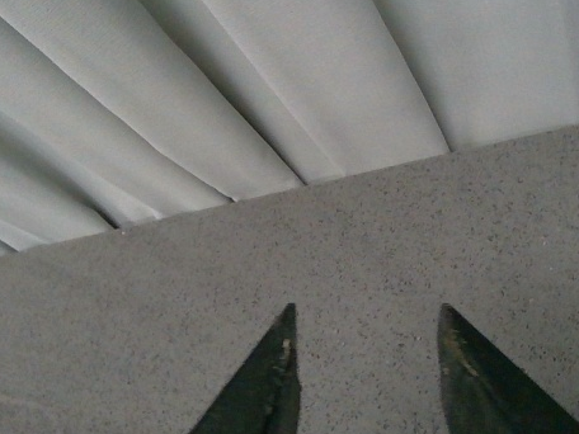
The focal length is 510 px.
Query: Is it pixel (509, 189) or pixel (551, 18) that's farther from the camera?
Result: pixel (509, 189)
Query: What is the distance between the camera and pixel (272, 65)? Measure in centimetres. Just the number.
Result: 33.7
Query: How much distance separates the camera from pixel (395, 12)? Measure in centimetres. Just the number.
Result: 33.3
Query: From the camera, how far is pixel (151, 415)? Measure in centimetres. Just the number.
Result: 43.5
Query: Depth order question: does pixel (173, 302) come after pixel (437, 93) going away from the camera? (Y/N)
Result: Y.
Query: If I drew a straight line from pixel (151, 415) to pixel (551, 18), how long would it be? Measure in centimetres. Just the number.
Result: 41.9
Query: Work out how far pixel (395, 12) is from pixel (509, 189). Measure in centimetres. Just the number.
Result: 15.0
